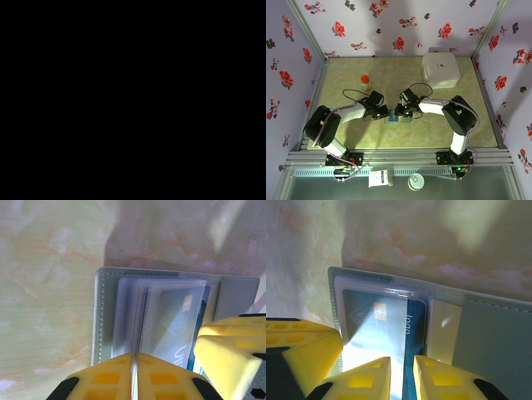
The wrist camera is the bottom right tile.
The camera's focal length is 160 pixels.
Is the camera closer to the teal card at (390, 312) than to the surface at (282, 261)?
yes
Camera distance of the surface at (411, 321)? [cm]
approx. 9.1 centimeters
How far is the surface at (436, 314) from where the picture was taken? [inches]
approx. 3.3 inches
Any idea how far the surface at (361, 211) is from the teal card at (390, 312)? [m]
approx. 0.065 meters
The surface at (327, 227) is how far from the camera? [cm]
approx. 12.4 centimeters
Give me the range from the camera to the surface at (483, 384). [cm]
approx. 6.0 centimeters
